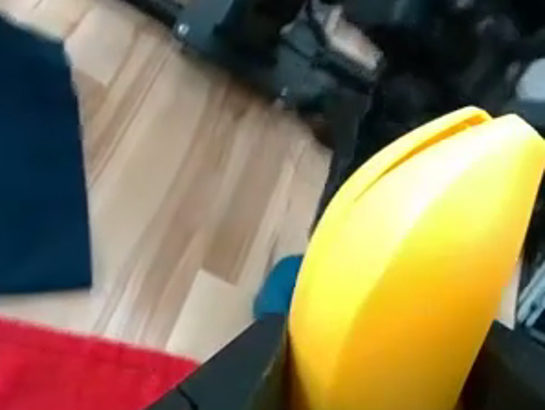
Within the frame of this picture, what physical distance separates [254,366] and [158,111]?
1.543 ft

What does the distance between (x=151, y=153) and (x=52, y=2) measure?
0.16 m

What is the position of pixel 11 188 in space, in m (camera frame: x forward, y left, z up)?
(0.446, 0.186, 0.011)

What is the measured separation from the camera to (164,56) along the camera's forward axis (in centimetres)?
55.7

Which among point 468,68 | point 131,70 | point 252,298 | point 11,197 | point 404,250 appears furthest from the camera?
point 131,70

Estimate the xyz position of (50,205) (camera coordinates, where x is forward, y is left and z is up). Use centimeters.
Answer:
(45.3, 16.2, -0.1)

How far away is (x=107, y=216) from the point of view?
0.47m

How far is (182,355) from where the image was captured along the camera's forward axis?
0.45 m

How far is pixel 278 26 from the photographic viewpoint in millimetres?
536

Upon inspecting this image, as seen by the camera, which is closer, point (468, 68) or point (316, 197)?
point (468, 68)

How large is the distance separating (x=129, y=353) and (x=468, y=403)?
37.1cm

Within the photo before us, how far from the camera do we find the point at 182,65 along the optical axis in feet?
1.84

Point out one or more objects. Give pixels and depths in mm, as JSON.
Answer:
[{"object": "yellow banana", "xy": [408, 309], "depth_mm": 82}]

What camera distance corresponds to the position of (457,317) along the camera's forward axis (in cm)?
8.2

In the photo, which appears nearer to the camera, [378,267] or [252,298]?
[378,267]

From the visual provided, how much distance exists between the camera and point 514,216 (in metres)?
0.08

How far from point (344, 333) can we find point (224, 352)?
0.058 feet

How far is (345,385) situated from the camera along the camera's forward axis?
0.277ft
